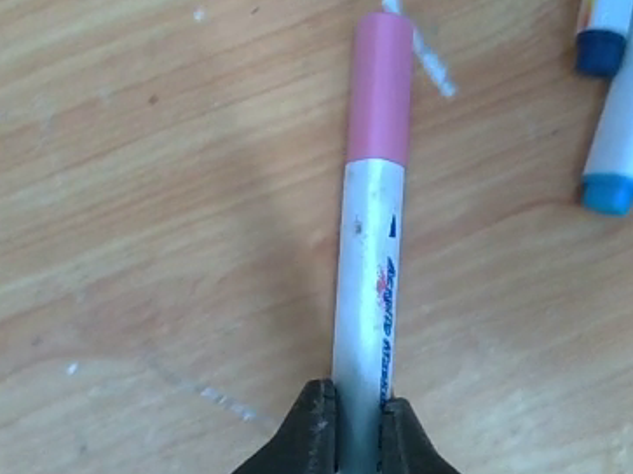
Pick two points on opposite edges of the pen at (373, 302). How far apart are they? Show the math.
Real size ~ 1.2 cm
Edges: (337, 300), (394, 304)
Size in the image = sqrt((394 - 337)**2 + (304 - 300)**2) = 57 px
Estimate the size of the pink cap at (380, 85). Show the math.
Real size ~ 2.9 cm
Edges: (376, 158), (385, 13)
Size in the image = sqrt((385 - 376)**2 + (158 - 13)**2) = 145 px
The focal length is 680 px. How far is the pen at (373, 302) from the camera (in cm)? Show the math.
Depth = focal length * real size / size in the image = 680 * 1.2 / 57 = 14.3 cm
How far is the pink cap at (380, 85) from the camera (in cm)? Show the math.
Depth = focal length * real size / size in the image = 680 * 2.9 / 145 = 13.6 cm
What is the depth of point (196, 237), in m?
0.150
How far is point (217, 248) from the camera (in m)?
0.150
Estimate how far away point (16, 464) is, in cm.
15.1
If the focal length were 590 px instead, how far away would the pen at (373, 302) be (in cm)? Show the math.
Depth = focal length * real size / size in the image = 590 * 1.2 / 57 = 12.4 cm
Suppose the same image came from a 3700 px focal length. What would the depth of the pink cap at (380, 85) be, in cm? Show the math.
Depth = focal length * real size / size in the image = 3700 * 2.9 / 145 = 74.0 cm
